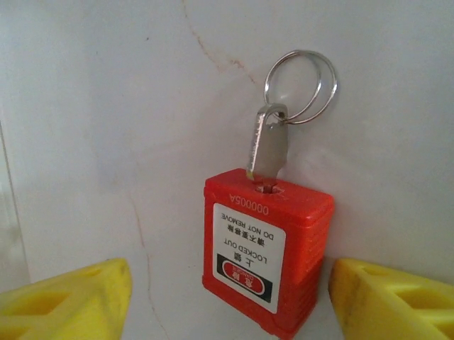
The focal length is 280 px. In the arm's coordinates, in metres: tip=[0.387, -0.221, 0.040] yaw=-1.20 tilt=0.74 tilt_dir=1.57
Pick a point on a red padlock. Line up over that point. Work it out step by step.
Red padlock: pixel (266, 251)
Spot straight below the gripper: (233, 272)
Gap right in the picture ≈ 0.013 m
Gap up in the picture ≈ 0.012 m
Picture right, in the arm's axes = (cos(yaw), sin(yaw)) = (cos(-1.20), sin(-1.20)) = (0.362, -0.932)
Picture up, in the arm's axes = (-sin(yaw), cos(yaw)) = (0.932, 0.362)
Move = gap right * picture right + gap up * picture up = 0.013 * (0.362, -0.932) + 0.012 * (0.932, 0.362) = (0.016, -0.008) m
New position = tip + move = (0.387, -0.221) + (0.016, -0.008) = (0.403, -0.229) m
Length of the move = sqrt(0.016^2 + (-0.008)^2) = 0.018 m
Lined up to begin with (within 0.02 m)? 0.018 < 0.02, so yes
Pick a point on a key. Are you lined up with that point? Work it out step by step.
Key: pixel (269, 145)
Spot straight below the gripper: (233, 272)
Gap right in the picture ≈ 0.009 m
Gap up in the picture ≈ 0.043 m
Picture right, in the arm's axes = (cos(yaw), sin(yaw)) = (cos(-1.20), sin(-1.20)) = (0.362, -0.932)
Picture up, in the arm's axes = (-sin(yaw), cos(yaw)) = (0.932, 0.362)
Move = gap right * picture right + gap up * picture up = 0.009 * (0.362, -0.932) + 0.043 * (0.932, 0.362) = (0.043, 0.007) m
New position = tip + move = (0.387, -0.221) + (0.043, 0.007) = (0.430, -0.214) m
Length of the move = sqrt(0.043^2 + 0.007^2) = 0.044 m
Lined up (within 0.02 m)? 0.044 >= 0.02, so no
